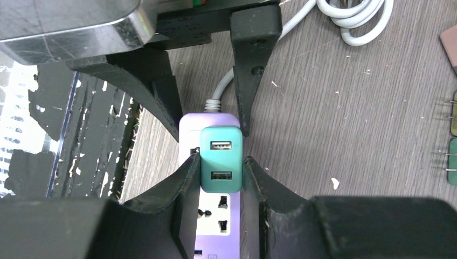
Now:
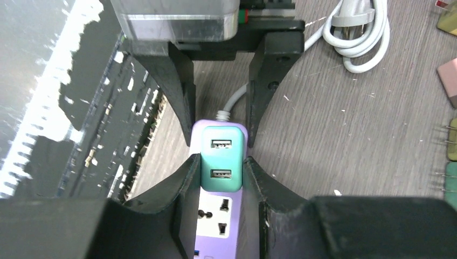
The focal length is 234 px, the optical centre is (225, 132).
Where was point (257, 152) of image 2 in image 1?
[248, 146]
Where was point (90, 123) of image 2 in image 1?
[68, 131]
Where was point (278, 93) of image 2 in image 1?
[265, 80]
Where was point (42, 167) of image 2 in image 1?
[24, 181]
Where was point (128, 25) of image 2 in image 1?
moved
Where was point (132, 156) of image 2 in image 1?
[116, 161]
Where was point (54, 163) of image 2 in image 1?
[36, 176]
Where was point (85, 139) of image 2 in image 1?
[65, 148]
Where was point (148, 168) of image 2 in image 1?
[135, 173]
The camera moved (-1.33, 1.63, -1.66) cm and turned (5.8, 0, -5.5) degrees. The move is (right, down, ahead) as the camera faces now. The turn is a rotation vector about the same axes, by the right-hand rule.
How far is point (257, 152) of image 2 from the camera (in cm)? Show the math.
In image 1: (248, 146)
Lens distortion: small
Without the rotation = (248, 146) rotated by (-5.8, 0, 5.5) degrees = (246, 172)
Shift in y = 172 − 152 = 20 px
Pixels from centre = 172 − 132 = 40 px
Depth = (focal length × move down − pixels from centre × move ahead) ÷ shift = (234 × 1.63 − 40 × (-1.66)) ÷ 20 = (381.42 − (-66.4)) ÷ 20 = 447.82 ÷ 20 = 22.4 cm
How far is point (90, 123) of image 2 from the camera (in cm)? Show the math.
In image 1: (68, 131)
Lens distortion: small
Without the rotation = (68, 131) rotated by (-5.8, 0, 5.5) degrees = (67, 140)
Shift in x = 67 − 90 = -23 px
Pixels from centre = 67 − 225 = -158 px
Depth = (focal length × move right − pixels from centre × move ahead) ÷ shift = (234 × (-1.33) − (-158) × (-1.66)) ÷ (-23) = (-311.22 − 262.28) ÷ (-23) = -573.5 ÷ (-23) = 24.9 cm
